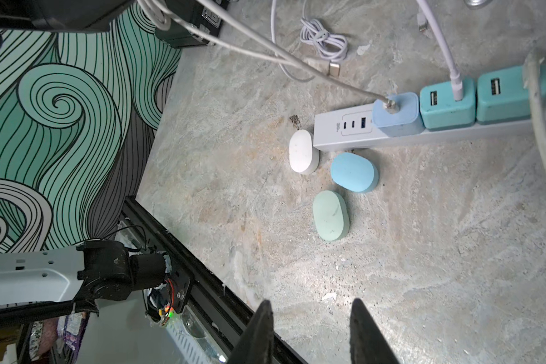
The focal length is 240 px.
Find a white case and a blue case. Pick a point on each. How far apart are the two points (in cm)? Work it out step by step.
White case: at (303, 150), depth ~ 33.6 cm
Blue case: at (353, 173), depth ~ 28.8 cm
Difference across the image ~ 6.7 cm
Depth difference = 33.6 - 28.8 = 4.8 cm
Straight-line distance = sqrt(difference across the image**2 + depth difference**2) = sqrt(6.7**2 + 4.8**2) = 8.2 cm
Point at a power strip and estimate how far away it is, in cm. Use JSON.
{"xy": [439, 137], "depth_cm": 25.4}
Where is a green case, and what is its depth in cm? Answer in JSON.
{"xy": [329, 222], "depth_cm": 29.3}
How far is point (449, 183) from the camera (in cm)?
25.7
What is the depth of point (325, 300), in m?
0.308
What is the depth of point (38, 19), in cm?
15.2
